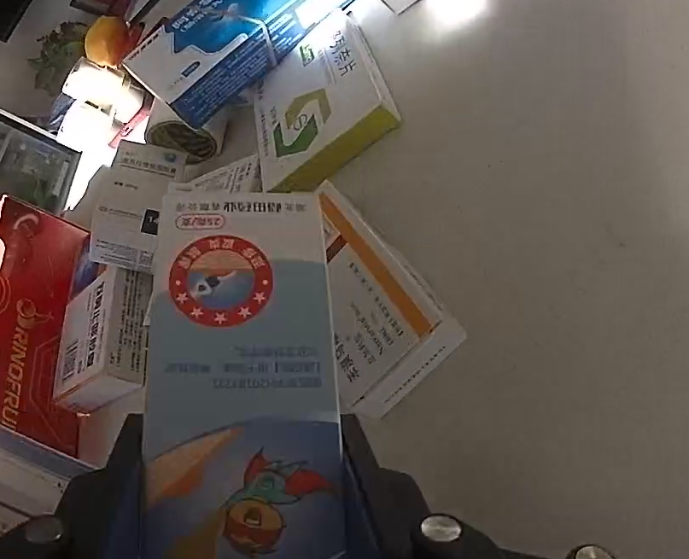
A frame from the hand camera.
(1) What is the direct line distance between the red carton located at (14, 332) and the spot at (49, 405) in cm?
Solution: around 5.7 cm
